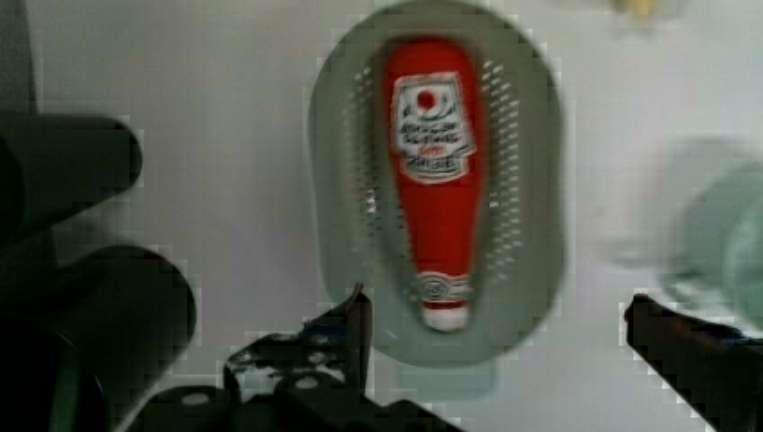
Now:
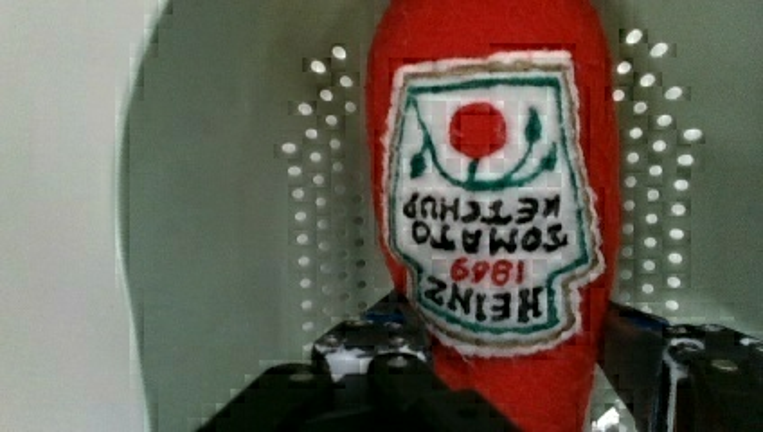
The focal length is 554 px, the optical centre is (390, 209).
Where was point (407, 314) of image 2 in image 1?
on the gripper
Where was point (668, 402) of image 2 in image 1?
on the gripper
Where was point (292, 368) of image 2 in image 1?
on the gripper
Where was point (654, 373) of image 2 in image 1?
on the gripper
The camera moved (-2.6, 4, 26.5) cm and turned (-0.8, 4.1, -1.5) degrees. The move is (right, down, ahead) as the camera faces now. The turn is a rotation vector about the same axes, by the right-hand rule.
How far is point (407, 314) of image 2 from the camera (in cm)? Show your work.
Same point in image 1: it moves with the camera, so can't triangulate
Depth ≈ 13.7 cm
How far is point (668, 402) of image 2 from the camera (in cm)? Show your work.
Same point in image 1: it moves with the camera, so can't triangulate
Depth ≈ 12.1 cm
